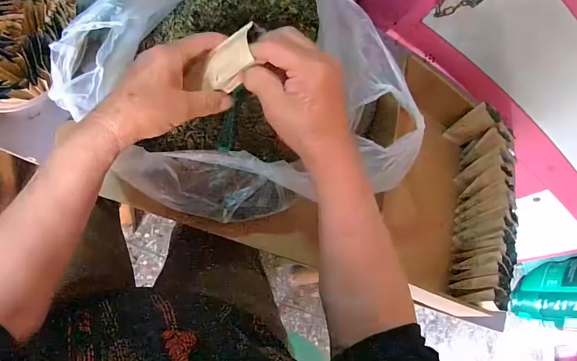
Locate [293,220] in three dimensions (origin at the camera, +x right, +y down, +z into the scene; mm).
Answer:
(6, 47, 457)

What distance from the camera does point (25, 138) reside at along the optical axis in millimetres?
376

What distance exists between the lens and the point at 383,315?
319mm

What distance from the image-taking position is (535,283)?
1.512 meters

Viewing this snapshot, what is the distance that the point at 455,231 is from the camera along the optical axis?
613mm

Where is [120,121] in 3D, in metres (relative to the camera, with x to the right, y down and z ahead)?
(-0.122, -0.045, 0.261)

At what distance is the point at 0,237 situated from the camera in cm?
21.4

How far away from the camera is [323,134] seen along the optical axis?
0.953 feet

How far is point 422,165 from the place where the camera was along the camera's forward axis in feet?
2.017

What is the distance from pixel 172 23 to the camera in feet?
1.297

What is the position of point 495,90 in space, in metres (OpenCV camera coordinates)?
(0.493, -0.210, 0.790)

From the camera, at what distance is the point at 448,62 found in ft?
2.369
